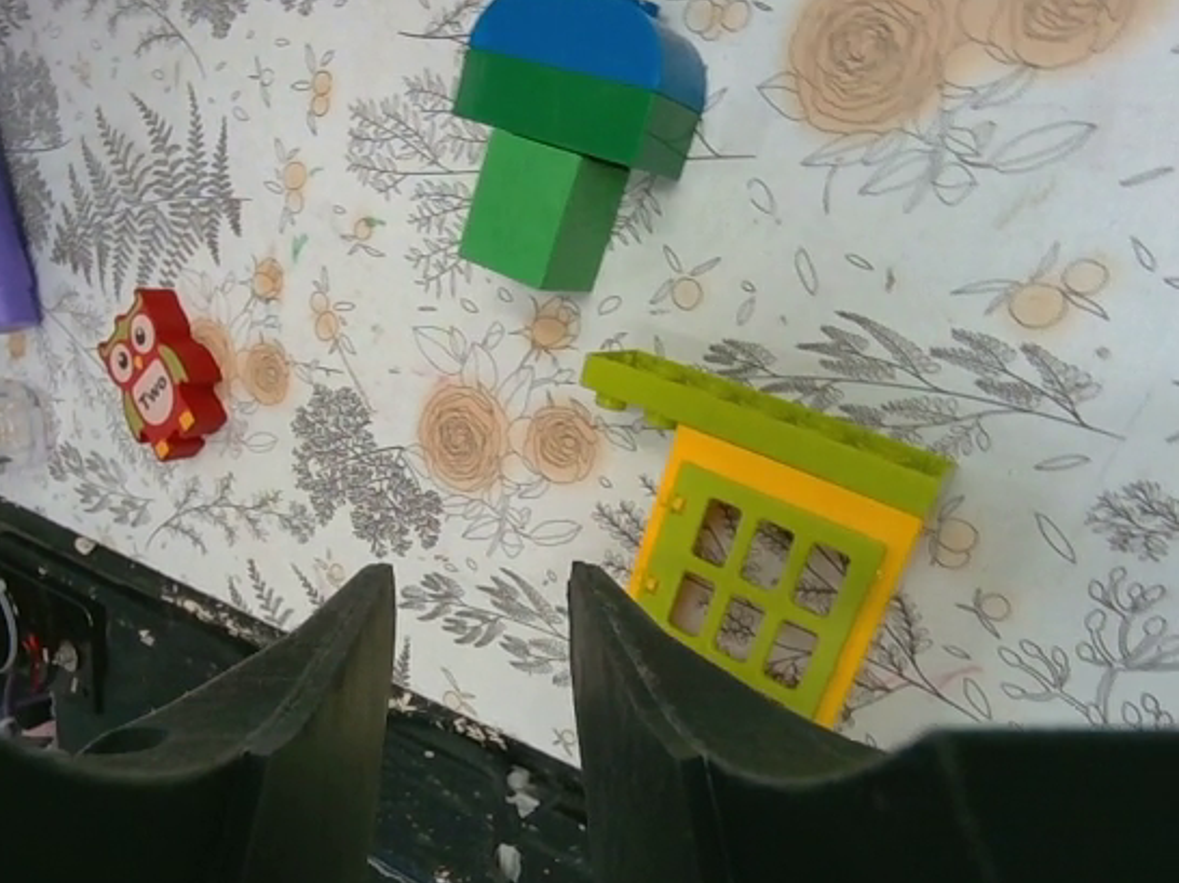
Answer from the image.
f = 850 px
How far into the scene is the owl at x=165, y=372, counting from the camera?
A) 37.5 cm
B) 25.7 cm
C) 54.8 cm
A)
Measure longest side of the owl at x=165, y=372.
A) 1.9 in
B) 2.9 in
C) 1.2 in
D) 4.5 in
B)
